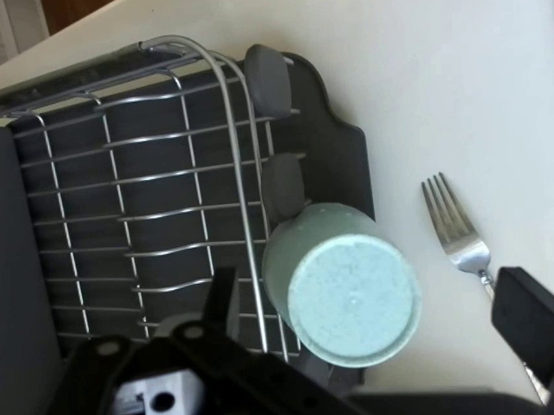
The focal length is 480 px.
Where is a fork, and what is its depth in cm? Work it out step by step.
Location: (466, 249)
Endpoints: (443, 250), (475, 230)
Size in pixels = sqrt((475 - 443)^2 + (250 - 230)^2) = 38 px
Real size ≈ 2.6 cm
Distance = focal length * real size / size in pixels = 480 * 2.6 / 38 = 32.8 cm
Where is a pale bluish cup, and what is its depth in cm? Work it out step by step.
Location: (340, 281)
Endpoints: (291, 327), (391, 245)
Size in pixels = sqrt((391 - 291)^2 + (327 - 245)^2) = 129 px
Real size ≈ 5.4 cm
Distance = focal length * real size / size in pixels = 480 * 5.4 / 129 = 20.1 cm
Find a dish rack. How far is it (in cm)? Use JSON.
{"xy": [149, 128], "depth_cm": 40.6}
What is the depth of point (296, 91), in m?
0.359
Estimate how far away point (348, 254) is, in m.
0.195
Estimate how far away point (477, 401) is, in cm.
9.3
